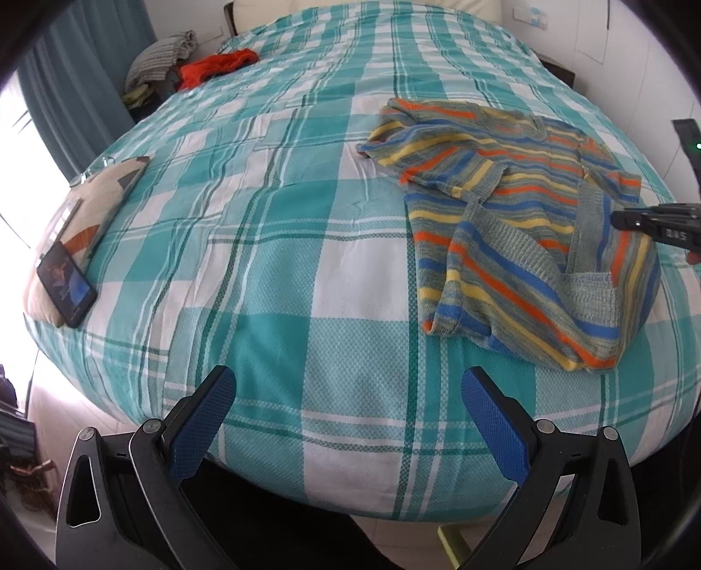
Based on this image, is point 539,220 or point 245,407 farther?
point 539,220

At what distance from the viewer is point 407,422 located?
0.547 feet

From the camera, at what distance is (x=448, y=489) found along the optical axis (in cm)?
15.3

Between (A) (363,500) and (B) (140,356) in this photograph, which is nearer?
(A) (363,500)

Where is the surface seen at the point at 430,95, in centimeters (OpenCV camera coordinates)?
(15.1, -34.9, 37.6)

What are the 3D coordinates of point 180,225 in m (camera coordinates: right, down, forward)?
(-0.206, -0.080, 0.282)

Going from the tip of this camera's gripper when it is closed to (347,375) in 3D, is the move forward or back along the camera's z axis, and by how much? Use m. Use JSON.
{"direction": "forward", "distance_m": 0.053}

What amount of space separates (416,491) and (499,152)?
0.378m

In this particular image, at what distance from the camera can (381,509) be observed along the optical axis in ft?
0.550

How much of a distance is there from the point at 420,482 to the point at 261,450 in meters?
0.124

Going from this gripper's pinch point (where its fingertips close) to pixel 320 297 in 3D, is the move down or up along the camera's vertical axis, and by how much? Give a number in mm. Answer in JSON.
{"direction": "up", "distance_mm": 29}

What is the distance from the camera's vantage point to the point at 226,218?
277 mm

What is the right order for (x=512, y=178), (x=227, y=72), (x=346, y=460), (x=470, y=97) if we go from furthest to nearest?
(x=227, y=72), (x=470, y=97), (x=512, y=178), (x=346, y=460)

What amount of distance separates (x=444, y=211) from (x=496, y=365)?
0.148 meters

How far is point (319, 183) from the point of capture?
0.287 m

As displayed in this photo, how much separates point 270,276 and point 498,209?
0.229 m

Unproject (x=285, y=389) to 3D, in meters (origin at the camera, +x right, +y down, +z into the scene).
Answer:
(-0.045, 0.073, 0.186)

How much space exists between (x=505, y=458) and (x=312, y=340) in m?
0.156

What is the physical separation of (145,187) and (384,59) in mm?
725

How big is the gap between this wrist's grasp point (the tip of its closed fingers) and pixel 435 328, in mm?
70

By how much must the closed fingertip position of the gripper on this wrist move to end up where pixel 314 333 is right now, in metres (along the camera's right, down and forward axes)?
(-0.024, -0.002, 0.070)

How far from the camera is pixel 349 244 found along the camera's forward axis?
236 millimetres

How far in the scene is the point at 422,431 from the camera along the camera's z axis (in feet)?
0.533

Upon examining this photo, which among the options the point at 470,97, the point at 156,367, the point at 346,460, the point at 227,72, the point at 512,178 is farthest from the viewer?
the point at 227,72

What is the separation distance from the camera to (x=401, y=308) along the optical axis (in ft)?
0.656

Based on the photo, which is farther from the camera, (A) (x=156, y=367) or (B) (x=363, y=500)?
(A) (x=156, y=367)

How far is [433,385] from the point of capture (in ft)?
0.564
